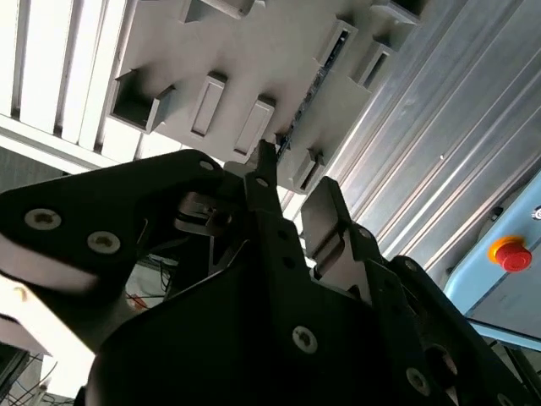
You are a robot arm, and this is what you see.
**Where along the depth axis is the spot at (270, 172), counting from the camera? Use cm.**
The spot at (270, 172) sits about 12.9 centimeters away.

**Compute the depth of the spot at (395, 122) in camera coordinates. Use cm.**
The depth is 31.6 centimeters.

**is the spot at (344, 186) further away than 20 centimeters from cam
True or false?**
true

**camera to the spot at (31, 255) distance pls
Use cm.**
Close to 6.2 centimeters.

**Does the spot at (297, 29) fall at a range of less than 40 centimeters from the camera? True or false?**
true

